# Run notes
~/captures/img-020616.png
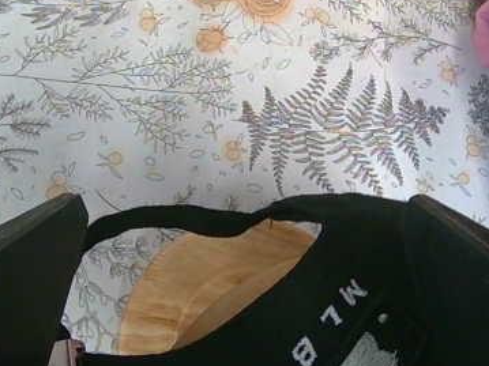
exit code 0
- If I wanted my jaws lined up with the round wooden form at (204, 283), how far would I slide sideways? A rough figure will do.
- left: 1 inch
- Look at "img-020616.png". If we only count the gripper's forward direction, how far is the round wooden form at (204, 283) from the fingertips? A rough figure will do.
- 2 inches
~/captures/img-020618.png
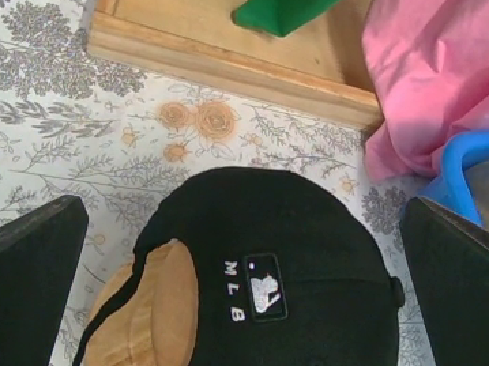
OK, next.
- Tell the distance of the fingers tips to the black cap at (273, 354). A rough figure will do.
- 4 inches
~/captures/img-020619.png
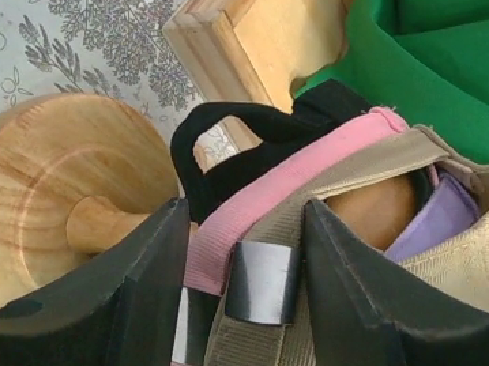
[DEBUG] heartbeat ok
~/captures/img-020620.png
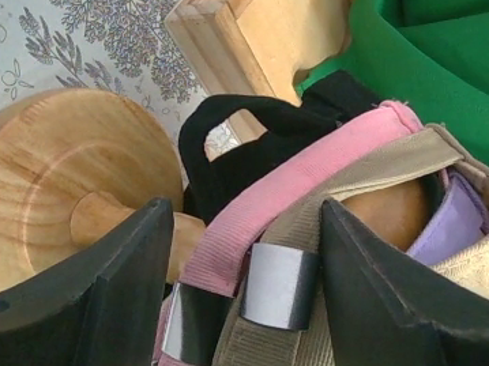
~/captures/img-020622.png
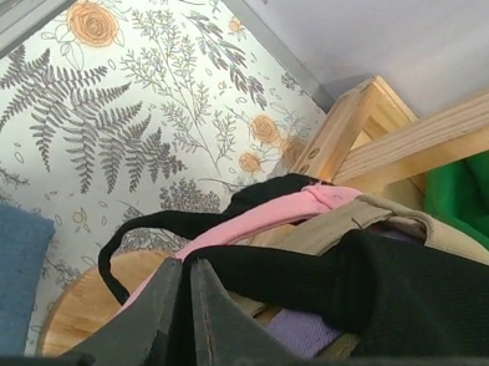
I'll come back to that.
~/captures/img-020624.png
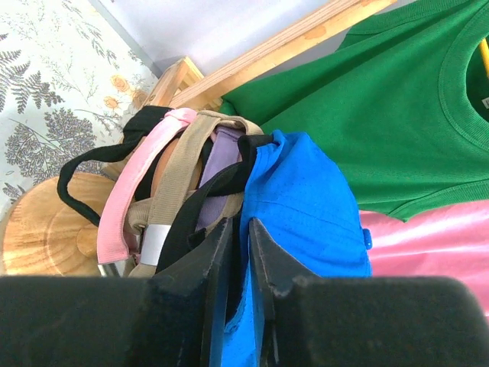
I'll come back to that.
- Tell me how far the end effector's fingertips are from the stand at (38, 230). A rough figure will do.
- 9 inches
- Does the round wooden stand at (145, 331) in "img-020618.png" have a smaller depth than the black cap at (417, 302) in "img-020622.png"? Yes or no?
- no
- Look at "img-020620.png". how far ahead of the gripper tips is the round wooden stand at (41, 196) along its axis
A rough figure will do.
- 3 inches
